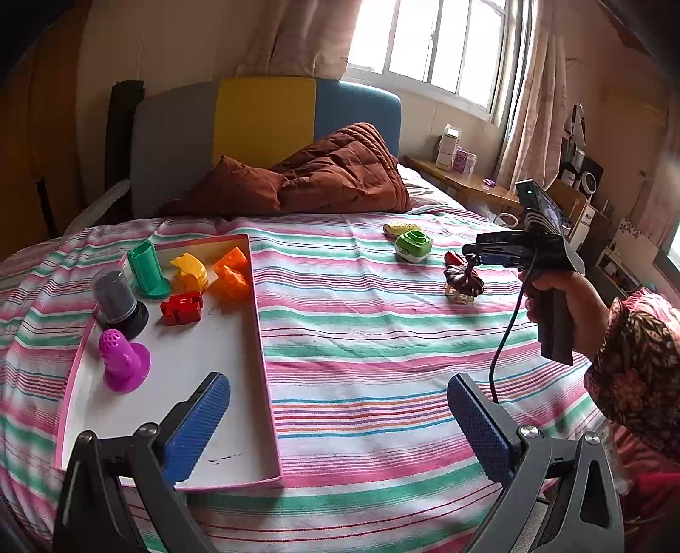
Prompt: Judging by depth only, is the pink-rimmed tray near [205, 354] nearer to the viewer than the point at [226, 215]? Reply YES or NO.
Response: YES

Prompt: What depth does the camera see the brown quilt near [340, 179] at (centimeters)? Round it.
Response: 48

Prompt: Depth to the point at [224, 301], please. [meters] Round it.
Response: 0.27

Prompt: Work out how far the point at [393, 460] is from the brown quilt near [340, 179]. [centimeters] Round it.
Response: 48

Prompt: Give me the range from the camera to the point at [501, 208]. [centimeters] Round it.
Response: 102

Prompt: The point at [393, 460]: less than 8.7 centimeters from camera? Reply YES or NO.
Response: NO

